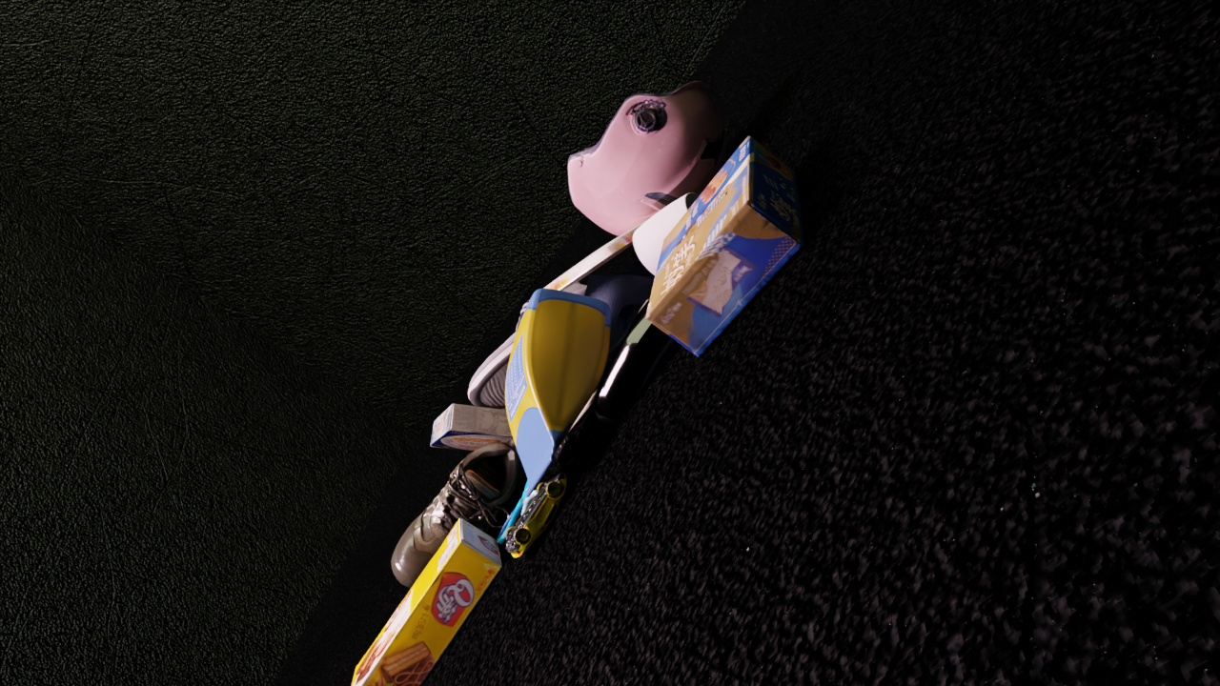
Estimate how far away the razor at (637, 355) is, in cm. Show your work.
Opposite edges: (655, 328), (598, 419)
Actual size parallel to the image plane: about 11.7 cm
Size in pixels = sqrt((655 - 598)^2 + (419 - 328)^2) = 107 px
Focal length: about 870 px
Depth = focal length * actual size / size in pixels = 870 * 11.7 / 107 = 95.1 cm
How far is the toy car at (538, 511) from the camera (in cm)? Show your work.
Opposite edges: (561, 474), (510, 556)
Actual size parallel to the image plane: about 10.6 cm
Size in pixels = sqrt((561 - 510)^2 + (556 - 474)^2) = 97 px
Depth = focal length * actual size / size in pixels = 870 * 10.6 / 97 = 95.1 cm
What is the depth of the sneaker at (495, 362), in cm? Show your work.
Opposite edges: (563, 286), (476, 406)
Actual size parallel to the image plane: about 21.6 cm
Size in pixels = sqrt((563 - 476)^2 + (406 - 286)^2) = 148 px
Depth = focal length * actual size / size in pixels = 870 * 21.6 / 148 = 127.0 cm
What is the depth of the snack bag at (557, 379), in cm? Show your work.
Opposite edges: (575, 294), (522, 495)
Actual size parallel to the image plane: about 24.5 cm
Size in pixels = sqrt((575 - 522)^2 + (495 - 294)^2) = 208 px
Depth = focal length * actual size / size in pixels = 870 * 24.5 / 208 = 102.5 cm
